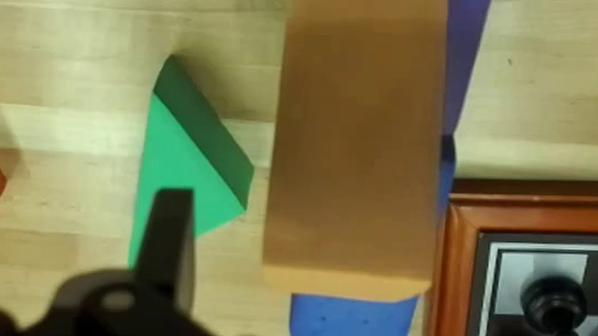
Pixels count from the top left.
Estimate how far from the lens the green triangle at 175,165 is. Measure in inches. 14.2 inches
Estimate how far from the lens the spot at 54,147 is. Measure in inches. 15.9 inches
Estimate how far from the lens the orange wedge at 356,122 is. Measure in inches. 7.1 inches
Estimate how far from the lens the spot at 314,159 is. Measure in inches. 7.1 inches
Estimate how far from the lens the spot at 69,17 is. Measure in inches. 14.4 inches
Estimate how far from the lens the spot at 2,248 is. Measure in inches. 17.5 inches
